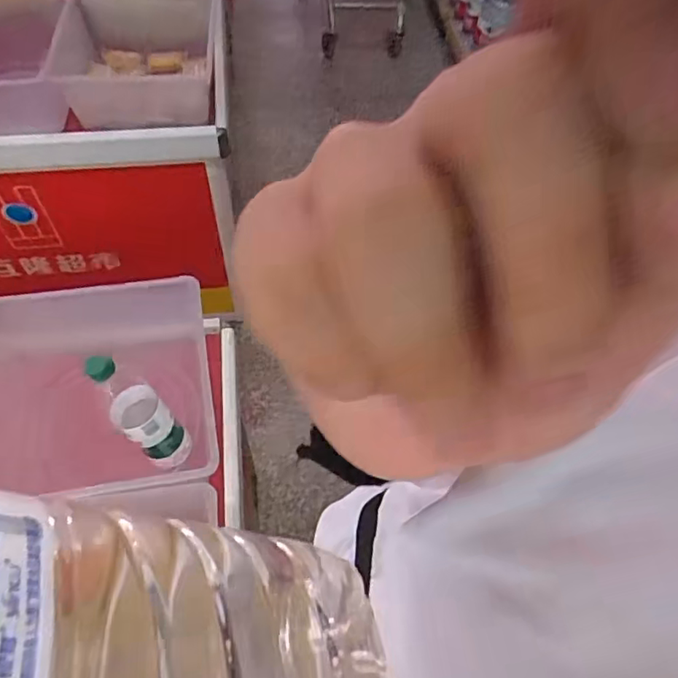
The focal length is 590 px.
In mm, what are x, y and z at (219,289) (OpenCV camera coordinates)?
(-335, -139, 1641)

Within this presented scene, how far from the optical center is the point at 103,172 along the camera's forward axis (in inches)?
51.03

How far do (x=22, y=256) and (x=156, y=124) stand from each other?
528mm

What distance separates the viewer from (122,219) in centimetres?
146.2

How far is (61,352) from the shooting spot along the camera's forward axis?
36.48 inches

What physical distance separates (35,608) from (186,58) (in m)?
1.363

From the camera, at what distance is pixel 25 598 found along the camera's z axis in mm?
92

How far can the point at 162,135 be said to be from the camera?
1.242 meters

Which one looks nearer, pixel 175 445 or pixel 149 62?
pixel 175 445

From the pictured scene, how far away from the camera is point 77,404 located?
1.000 metres

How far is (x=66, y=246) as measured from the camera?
1466 millimetres

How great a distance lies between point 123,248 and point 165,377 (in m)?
0.738

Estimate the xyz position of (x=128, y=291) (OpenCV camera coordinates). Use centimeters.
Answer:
(-30.4, -6.8, 84.8)

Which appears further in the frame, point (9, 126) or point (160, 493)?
point (9, 126)

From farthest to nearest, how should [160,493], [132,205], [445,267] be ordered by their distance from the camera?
[132,205] > [160,493] > [445,267]

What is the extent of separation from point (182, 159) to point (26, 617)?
1.332 metres

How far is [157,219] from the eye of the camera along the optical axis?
148.7cm

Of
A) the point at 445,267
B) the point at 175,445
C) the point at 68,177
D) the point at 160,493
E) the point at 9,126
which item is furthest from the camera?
the point at 68,177

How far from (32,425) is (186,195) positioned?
2.258 ft

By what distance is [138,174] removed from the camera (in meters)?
1.330

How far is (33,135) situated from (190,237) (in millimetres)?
478

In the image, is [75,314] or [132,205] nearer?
[75,314]

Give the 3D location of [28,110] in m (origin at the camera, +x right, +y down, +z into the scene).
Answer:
(-0.594, -0.436, 1.122)
